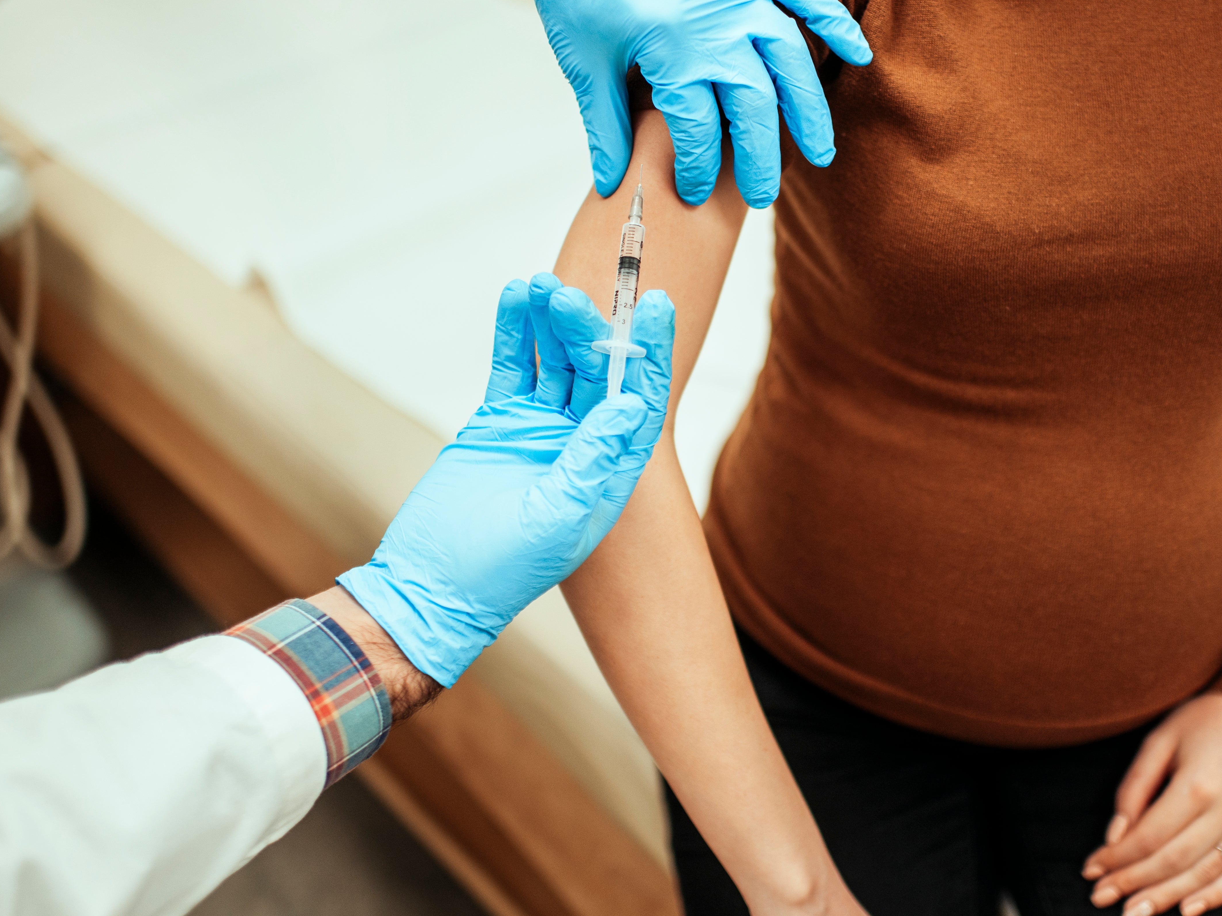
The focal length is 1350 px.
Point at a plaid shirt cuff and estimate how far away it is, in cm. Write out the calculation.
Pixel: (325, 680)
Endpoints: (276, 606), (374, 752)
Apparent span = sqrt((374 - 276)**2 + (752 - 606)**2) = 176 px
Physical span ~ 7.2 cm
Distance from the camera = focal length * physical span / apparent span = 1350 * 7.2 / 176 = 55.2 cm
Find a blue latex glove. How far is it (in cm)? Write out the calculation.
Pixel: (513, 491)
Endpoints: (402, 649), (656, 292)
Apparent span = sqrt((656 - 402)**2 + (649 - 292)**2) = 438 px
Physical span ~ 17.8 cm
Distance from the camera = focal length * physical span / apparent span = 1350 * 17.8 / 438 = 54.9 cm
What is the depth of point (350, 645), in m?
0.56
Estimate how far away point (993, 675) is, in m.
0.64
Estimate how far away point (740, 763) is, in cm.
57.8
